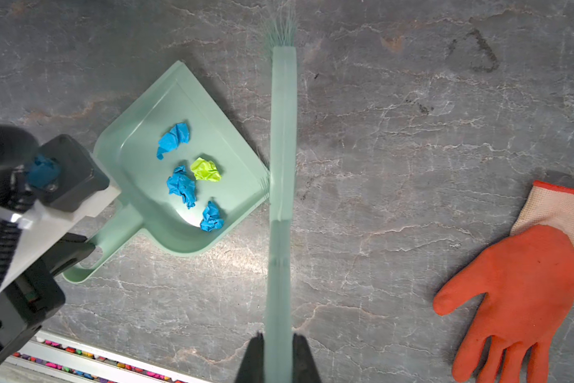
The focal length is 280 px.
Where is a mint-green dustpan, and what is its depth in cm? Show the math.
Position in the image: (152, 212)
Endpoints: (97, 140), (198, 253)
Apparent size = sqrt((198 - 97)^2 + (253 - 140)^2) = 152 px
Real size: about 14.6 cm
Depth = focal length * real size / apparent size = 280 * 14.6 / 152 = 26.9 cm
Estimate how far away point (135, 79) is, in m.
0.290
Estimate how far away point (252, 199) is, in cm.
29.7
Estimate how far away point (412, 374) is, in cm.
32.6
